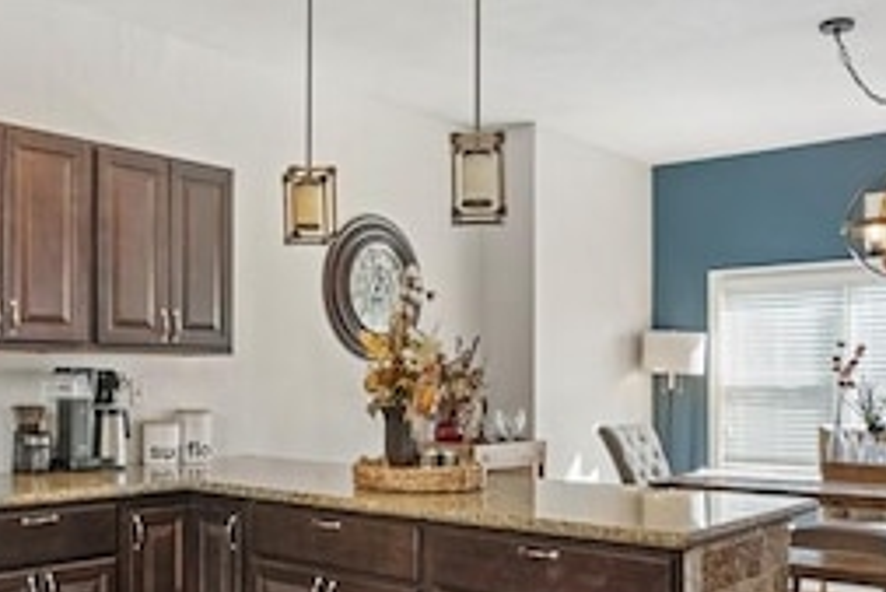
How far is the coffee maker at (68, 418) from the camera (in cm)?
417.6
